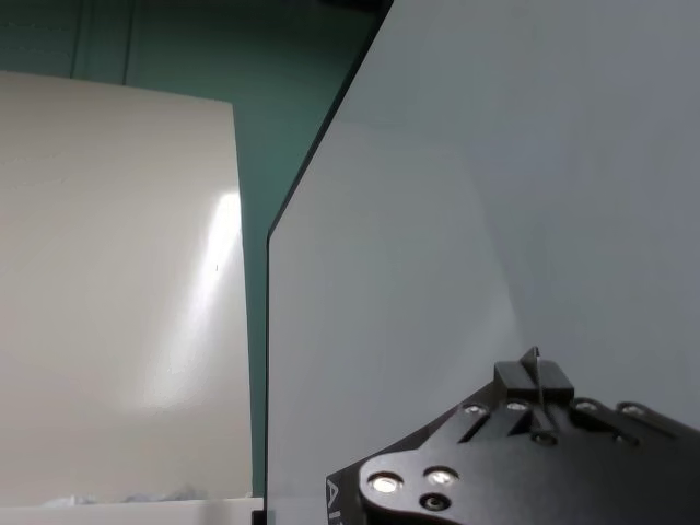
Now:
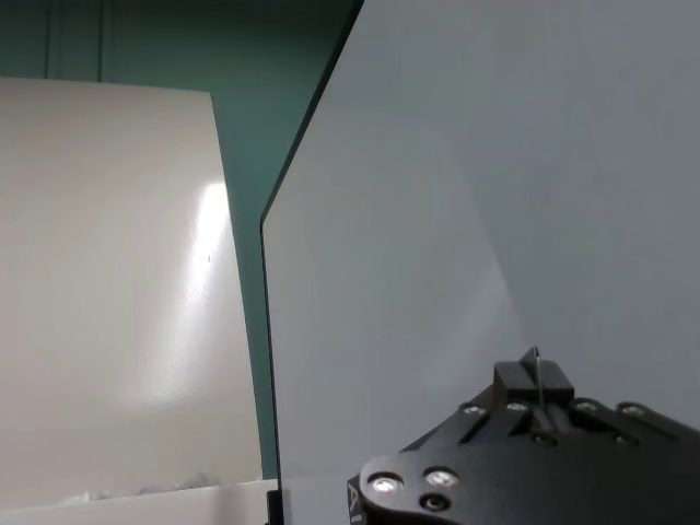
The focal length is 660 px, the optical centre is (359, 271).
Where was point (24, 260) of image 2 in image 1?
[33, 257]
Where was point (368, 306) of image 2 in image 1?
[364, 331]
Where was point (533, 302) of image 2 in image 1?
[527, 343]
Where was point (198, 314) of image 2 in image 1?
[201, 323]
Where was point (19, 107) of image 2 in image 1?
[41, 105]
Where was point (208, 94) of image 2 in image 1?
[229, 105]
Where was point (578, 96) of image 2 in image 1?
[585, 136]
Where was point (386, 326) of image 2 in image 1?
[381, 353]
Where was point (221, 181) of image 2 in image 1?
[235, 191]
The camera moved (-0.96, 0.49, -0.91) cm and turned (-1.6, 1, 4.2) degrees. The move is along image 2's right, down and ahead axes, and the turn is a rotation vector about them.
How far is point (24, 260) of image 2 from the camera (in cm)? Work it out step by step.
Match in image 1: (33, 257)
Lens distortion: small
Without the rotation = (33, 257) rotated by (1.6, -1, -4.2) degrees = (18, 263)
Parallax in x = 18 - 24 = -6 px, too small to triangulate
Estimated depth: about 150.5 cm
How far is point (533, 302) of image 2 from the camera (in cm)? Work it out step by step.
Match in image 1: (527, 343)
Lens distortion: small
Without the rotation = (527, 343) rotated by (1.6, -1, -4.2) degrees = (519, 312)
Parallax in x = 519 - 533 = -14 px
Pixels from centre = 519 - 359 = 160 px
Depth = (focal length * move right - pixels from centre * move ahead) / parallax = (660 * (-0.96) - 160 * (-0.91)) / (-14) = (-633.6 - (-145.6)) / (-14) = -488 / (-14) = 34.9 cm
